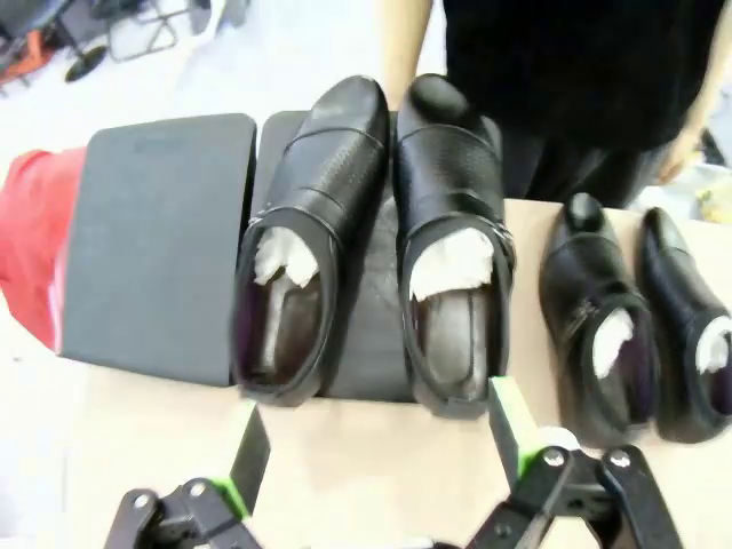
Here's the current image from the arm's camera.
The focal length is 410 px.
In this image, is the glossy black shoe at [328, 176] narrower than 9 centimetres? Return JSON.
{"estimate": true}
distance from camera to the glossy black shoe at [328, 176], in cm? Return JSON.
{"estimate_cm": 27.3}
